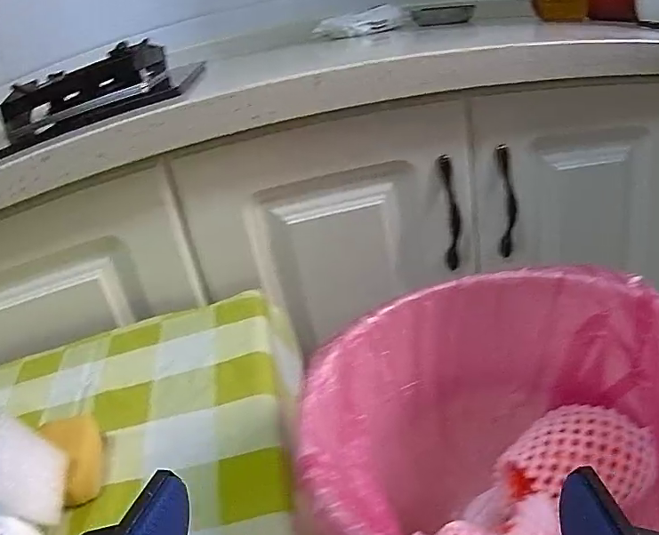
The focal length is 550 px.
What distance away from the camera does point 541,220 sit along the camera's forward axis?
1.930 feet

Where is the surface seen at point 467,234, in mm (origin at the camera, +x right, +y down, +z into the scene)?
(148, -38, 582)

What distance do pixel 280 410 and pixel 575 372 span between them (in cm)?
21.6

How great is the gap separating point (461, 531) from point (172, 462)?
201 millimetres

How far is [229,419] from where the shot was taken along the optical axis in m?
0.38

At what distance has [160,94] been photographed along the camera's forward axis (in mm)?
508

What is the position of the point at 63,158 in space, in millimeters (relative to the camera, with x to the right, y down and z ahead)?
(-239, -103, 447)

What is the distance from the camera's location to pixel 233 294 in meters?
0.57

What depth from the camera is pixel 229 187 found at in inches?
20.46

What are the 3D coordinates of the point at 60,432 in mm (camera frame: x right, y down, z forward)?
(-198, 113, 351)

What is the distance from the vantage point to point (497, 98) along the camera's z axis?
1.705ft

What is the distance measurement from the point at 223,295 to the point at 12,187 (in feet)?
0.80

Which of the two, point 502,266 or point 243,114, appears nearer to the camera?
point 243,114

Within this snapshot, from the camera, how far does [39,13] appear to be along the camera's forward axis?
0.88m

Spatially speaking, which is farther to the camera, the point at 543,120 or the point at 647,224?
the point at 647,224

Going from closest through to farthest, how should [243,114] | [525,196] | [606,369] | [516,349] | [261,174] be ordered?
1. [606,369]
2. [516,349]
3. [243,114]
4. [261,174]
5. [525,196]

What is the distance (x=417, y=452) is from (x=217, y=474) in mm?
142

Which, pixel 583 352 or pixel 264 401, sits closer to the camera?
pixel 583 352

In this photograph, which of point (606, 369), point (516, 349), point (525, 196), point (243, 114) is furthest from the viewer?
point (525, 196)

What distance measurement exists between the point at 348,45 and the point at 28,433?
1.979 feet

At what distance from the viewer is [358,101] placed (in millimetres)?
473

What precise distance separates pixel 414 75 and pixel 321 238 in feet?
0.62

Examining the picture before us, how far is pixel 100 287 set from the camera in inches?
21.11
